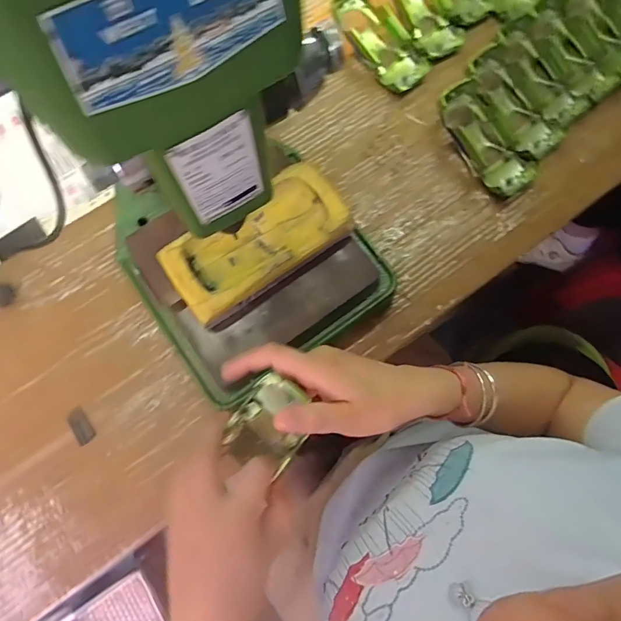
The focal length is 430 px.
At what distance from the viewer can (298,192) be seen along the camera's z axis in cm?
39.4

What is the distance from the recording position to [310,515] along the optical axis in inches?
21.63

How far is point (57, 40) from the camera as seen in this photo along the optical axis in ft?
0.369

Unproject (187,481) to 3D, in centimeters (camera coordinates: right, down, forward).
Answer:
(-8.1, 11.4, 28.4)

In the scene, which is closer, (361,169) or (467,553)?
(467,553)

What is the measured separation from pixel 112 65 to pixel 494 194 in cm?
42.7

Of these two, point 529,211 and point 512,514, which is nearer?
point 512,514

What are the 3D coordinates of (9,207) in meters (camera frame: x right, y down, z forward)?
(-0.329, -0.112, 0.468)

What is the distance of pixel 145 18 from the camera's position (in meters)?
0.119

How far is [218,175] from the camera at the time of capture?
0.213 meters

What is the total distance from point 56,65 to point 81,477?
0.388 m

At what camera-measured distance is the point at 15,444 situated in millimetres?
405

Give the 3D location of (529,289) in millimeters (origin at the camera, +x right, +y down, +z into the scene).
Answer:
(590, -56, 1155)

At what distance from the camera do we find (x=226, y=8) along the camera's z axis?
0.130 m

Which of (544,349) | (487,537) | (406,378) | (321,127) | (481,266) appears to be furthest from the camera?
(544,349)

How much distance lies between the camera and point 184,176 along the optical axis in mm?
201

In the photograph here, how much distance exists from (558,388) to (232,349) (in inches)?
12.00

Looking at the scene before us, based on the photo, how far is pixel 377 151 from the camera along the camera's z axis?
0.491m

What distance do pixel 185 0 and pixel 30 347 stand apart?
419 mm

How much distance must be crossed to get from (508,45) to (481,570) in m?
0.518

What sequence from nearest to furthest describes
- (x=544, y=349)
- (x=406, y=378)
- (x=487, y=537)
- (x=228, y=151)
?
(x=228, y=151), (x=487, y=537), (x=406, y=378), (x=544, y=349)

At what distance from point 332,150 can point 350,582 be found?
0.417 metres

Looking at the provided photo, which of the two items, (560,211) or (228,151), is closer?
(228,151)
